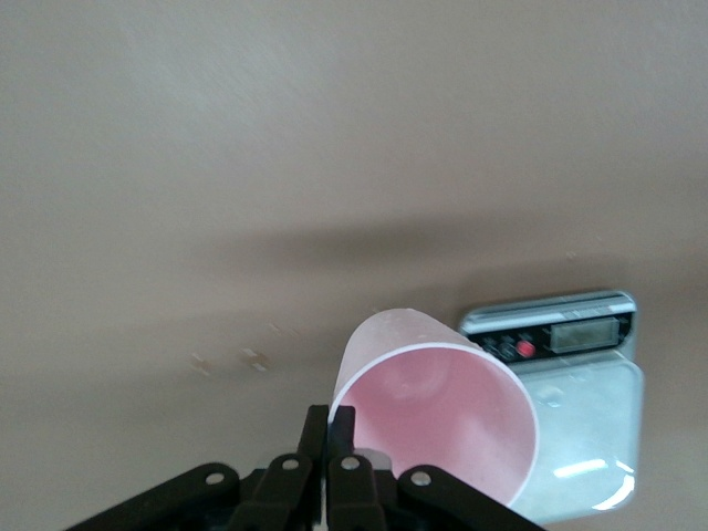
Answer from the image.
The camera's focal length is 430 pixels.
What is the true 3D distance from the cup at x=437, y=416 to point x=686, y=125? Give it in cm.
Somewhere around 30.0 centimeters.
What is the true 3D distance from the scale at x=574, y=381 to point x=685, y=304? Give it in cm.
Somewhere around 13.2 centimeters.
What is the true 3D distance from point x=450, y=191 to point x=95, y=131? Give it in cm.
Somewhere around 24.5 centimeters.
What is the true 3D distance from point x=444, y=53 to point x=224, y=509? Give it in cm.
Somewhere around 29.2 centimeters.
